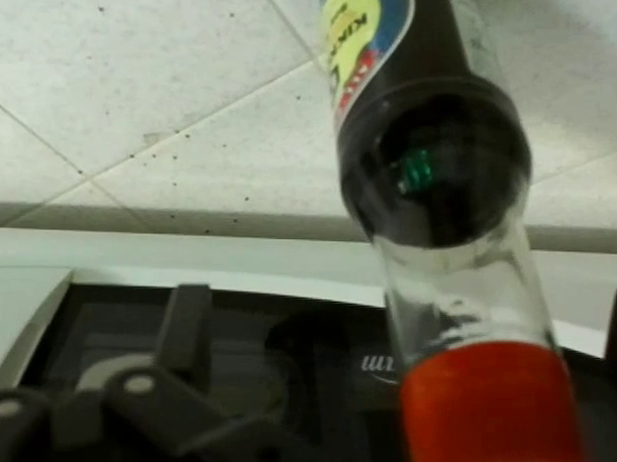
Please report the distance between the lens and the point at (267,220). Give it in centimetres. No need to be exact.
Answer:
Roughly 33 cm
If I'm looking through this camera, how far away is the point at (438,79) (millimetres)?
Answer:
Roughly 178 mm
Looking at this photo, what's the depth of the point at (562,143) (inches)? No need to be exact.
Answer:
Roughly 12 in
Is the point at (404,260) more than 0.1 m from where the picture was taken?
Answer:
Yes
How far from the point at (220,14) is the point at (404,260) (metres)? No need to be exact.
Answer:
Roughly 0.13 m
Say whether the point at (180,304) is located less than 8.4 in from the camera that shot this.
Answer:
Yes
